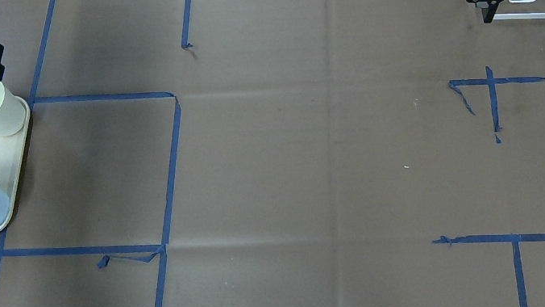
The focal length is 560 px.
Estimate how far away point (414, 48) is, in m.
0.906
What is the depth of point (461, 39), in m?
0.906
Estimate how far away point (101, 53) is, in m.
0.940
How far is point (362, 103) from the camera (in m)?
0.869
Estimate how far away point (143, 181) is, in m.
0.837
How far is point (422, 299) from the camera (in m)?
0.749
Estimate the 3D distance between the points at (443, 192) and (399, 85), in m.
0.178
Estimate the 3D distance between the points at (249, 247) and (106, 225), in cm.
21.2
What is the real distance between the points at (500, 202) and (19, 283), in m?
0.684
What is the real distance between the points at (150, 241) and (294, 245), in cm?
20.6
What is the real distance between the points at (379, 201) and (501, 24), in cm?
35.5
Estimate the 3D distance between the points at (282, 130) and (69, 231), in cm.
33.8
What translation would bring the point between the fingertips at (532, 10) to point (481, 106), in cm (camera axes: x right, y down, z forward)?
3.3, 10.1, 29.4
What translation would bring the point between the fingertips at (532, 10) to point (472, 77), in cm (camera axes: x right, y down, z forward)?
2.4, 5.6, 31.1
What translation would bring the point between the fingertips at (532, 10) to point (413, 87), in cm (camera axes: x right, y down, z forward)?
-6.9, 7.2, 30.8
